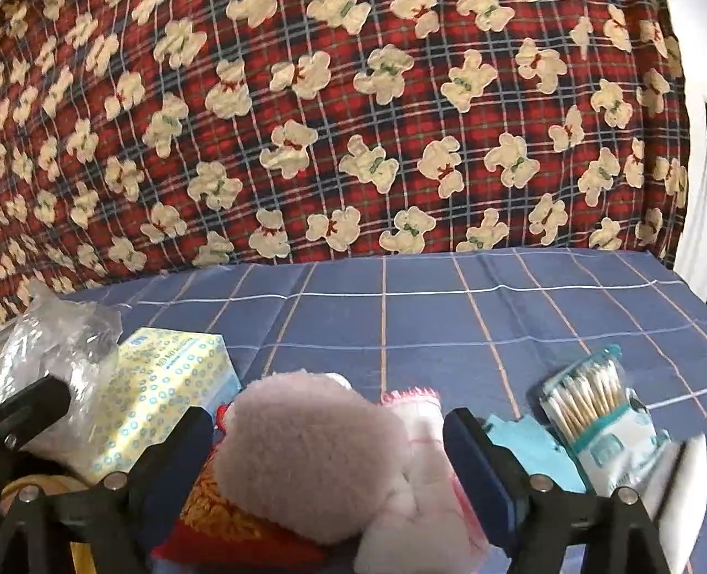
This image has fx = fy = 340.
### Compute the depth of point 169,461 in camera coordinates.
2.8 in.

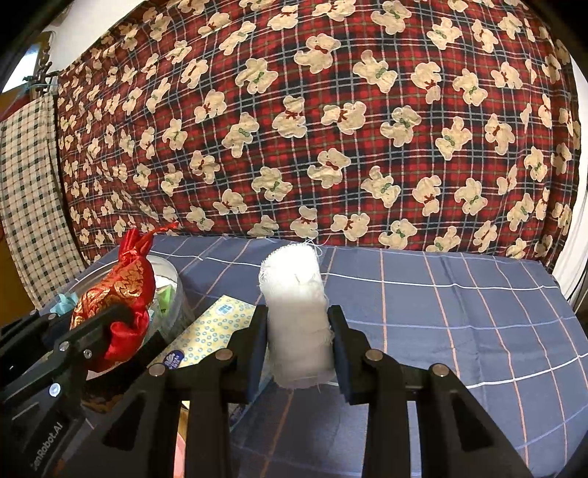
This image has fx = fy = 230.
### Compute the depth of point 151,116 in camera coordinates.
14.0 in.

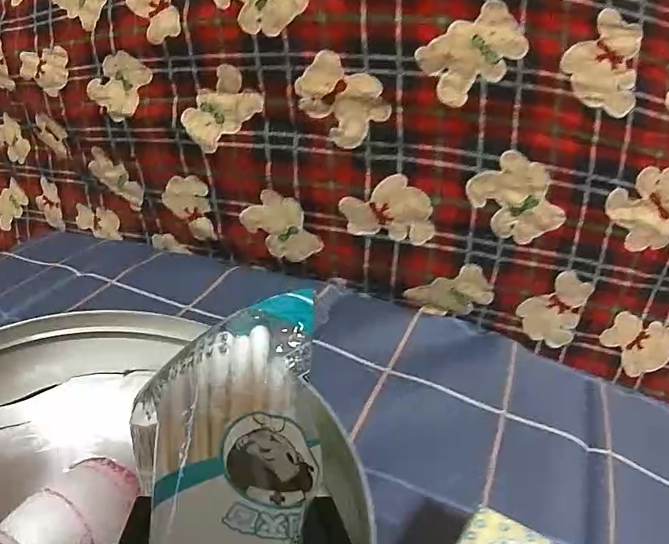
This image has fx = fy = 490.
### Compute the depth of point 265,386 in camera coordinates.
4.3 in.

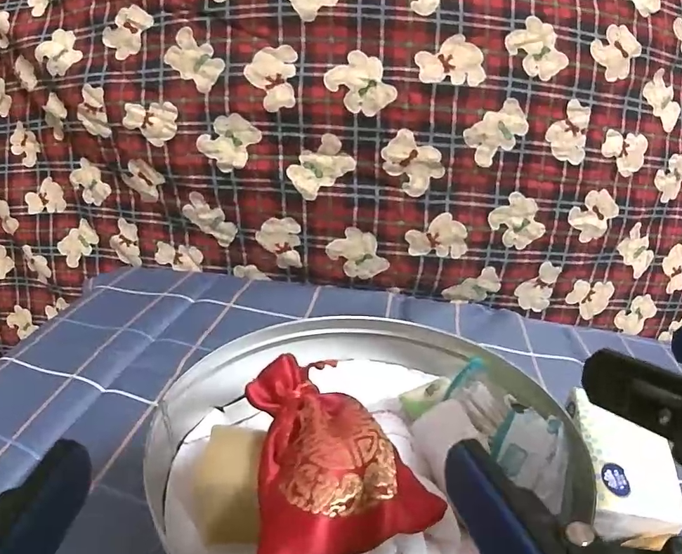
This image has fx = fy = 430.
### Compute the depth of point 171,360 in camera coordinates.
14.6 in.

